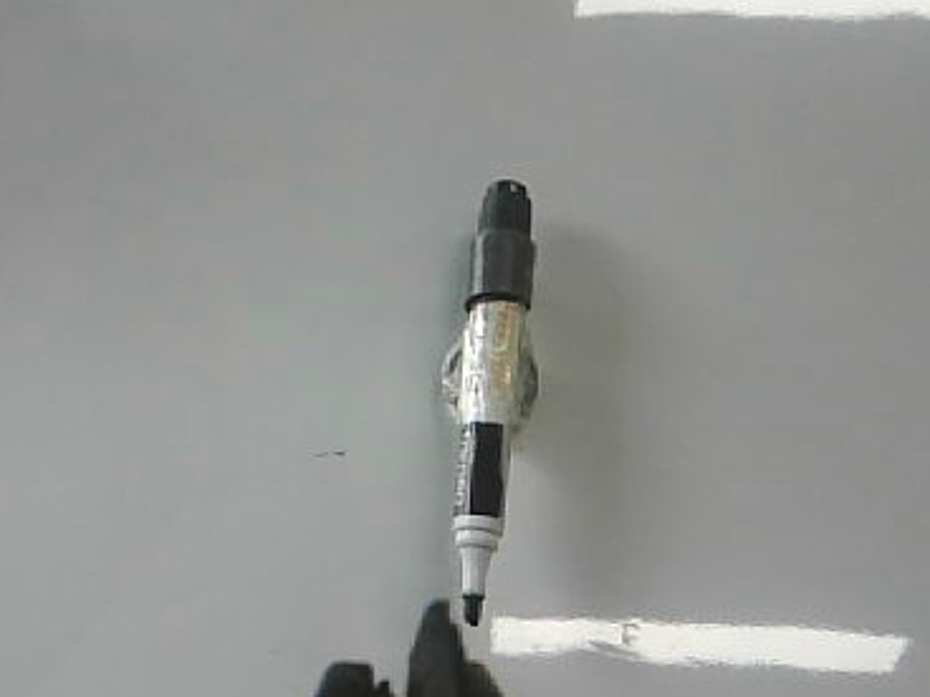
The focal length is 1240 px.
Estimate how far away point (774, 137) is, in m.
0.407
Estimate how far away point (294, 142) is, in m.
0.406
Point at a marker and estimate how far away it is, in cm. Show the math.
Pixel: (491, 375)
Edges: (491, 185), (491, 559)
Size in the image = 559 − 185 = 374 px
True size ≈ 11.9 cm
Distance from the camera = focal length × true size / size in the image = 1240 × 11.9 / 374 = 39.5 cm
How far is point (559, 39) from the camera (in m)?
0.414
